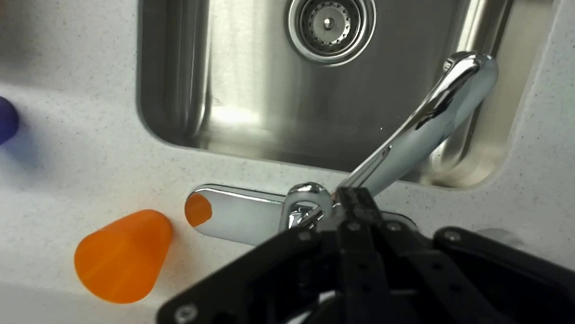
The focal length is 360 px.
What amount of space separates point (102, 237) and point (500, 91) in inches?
17.43

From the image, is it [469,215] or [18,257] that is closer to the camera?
[469,215]

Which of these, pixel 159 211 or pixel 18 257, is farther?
pixel 18 257

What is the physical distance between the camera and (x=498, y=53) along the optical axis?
1.400ft

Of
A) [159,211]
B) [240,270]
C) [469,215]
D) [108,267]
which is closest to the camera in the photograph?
[240,270]

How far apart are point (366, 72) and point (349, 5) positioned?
91 mm

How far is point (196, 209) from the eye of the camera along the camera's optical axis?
0.387m

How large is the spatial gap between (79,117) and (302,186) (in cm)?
27.7

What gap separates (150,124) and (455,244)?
1.136 feet

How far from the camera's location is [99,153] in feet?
1.261

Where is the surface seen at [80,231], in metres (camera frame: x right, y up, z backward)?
(-0.241, -0.081, -0.412)

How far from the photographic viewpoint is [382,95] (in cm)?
49.4

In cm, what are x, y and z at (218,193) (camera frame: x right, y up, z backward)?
(-7.4, -3.4, -38.1)

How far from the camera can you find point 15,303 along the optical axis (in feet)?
1.469

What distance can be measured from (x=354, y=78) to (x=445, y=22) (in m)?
0.131

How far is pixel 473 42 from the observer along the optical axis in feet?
1.464

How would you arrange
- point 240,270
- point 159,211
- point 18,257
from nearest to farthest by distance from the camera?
1. point 240,270
2. point 159,211
3. point 18,257

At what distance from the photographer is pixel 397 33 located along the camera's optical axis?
0.473 m

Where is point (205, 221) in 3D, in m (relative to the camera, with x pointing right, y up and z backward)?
(-0.091, -0.065, -0.389)

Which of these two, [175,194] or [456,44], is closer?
[175,194]

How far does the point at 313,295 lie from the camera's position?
0.123 metres

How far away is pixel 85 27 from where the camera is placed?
13.75 inches

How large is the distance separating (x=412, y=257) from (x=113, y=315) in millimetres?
458
